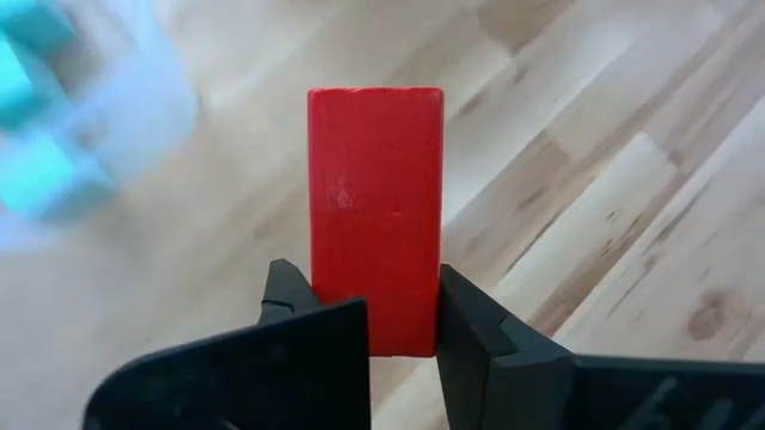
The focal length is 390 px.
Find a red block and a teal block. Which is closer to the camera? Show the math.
Red block: at (375, 126), depth: about 7.9 cm
Teal block: at (36, 23), depth: about 18.5 cm
Compare the depths: 7.9 < 18.5
Closer: red block
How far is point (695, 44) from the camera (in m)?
0.255
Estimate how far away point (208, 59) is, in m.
0.216
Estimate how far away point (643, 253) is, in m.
0.234
